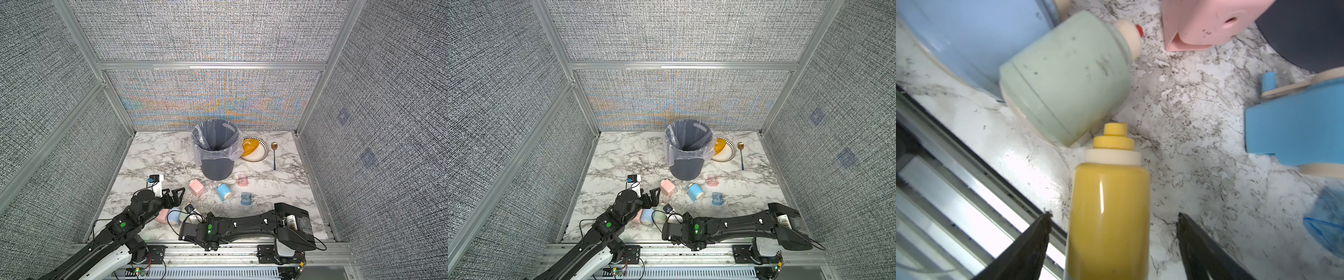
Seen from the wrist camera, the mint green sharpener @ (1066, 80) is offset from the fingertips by 0.024m to the left.
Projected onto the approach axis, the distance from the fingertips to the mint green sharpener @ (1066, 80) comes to 0.015m.
